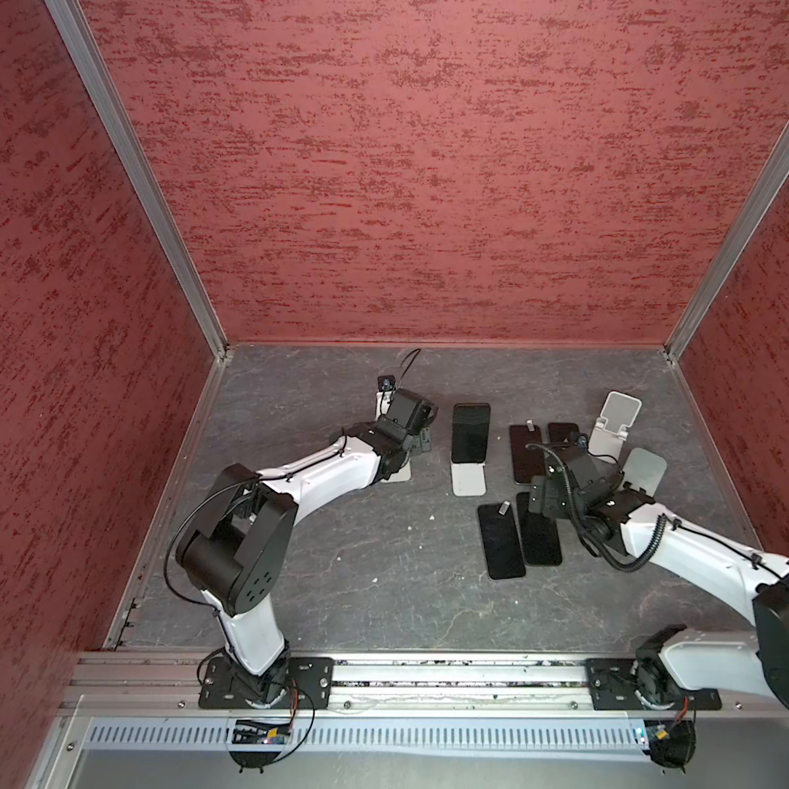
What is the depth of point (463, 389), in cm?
114.9
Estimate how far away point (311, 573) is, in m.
0.87
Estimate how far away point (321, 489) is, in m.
0.56
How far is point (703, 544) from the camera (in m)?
0.53
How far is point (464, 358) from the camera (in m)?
1.21
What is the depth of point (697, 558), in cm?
52.2
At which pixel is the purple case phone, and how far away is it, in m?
(504, 551), 0.891 m
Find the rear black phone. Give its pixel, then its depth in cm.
(469, 425), 91.8 cm
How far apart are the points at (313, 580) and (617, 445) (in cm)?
68.4
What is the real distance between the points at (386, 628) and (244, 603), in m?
0.40
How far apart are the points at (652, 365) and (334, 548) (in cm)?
88.6
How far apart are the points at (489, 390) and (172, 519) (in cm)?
73.0
